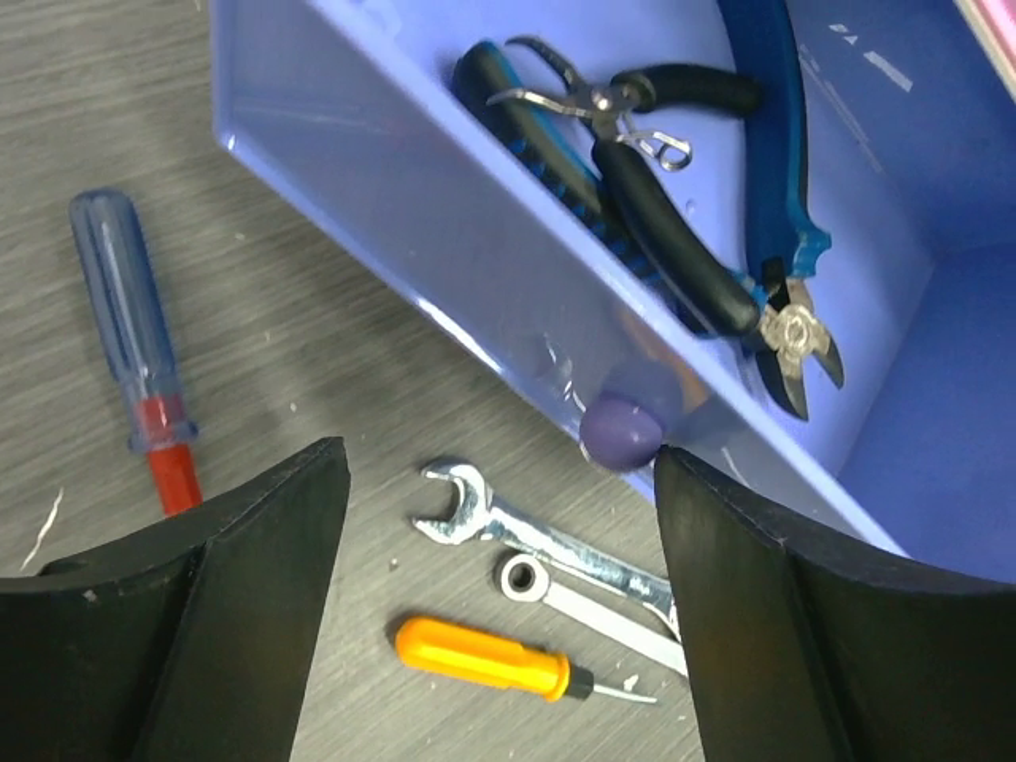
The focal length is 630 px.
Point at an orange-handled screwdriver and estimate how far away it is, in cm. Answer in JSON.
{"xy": [478, 658], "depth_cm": 23.6}
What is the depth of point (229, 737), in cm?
8.8
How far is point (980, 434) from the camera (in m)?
0.195
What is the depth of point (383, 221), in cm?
12.6
